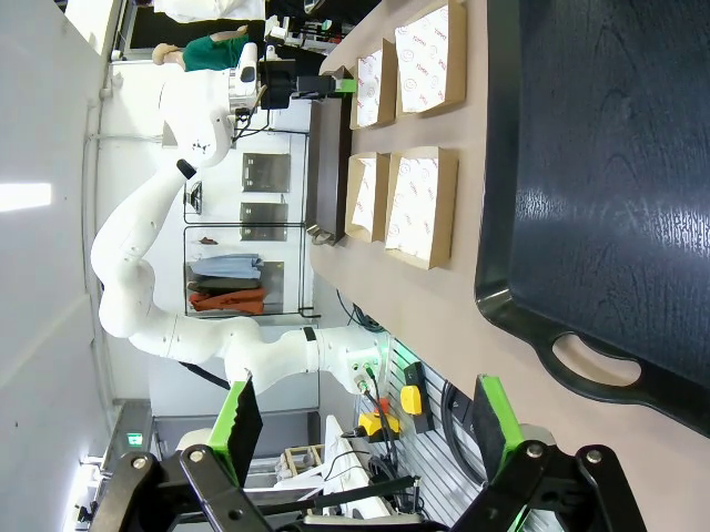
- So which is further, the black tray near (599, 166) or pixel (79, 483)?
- Pixel (79, 483).
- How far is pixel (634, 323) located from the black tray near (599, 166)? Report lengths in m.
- About 0.117 m.
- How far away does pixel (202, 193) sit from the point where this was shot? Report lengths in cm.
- About 383.1 cm.
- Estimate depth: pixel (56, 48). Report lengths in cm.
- About 204.3 cm.
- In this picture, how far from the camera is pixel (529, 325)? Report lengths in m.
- About 0.319 m.
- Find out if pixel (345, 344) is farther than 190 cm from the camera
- No.
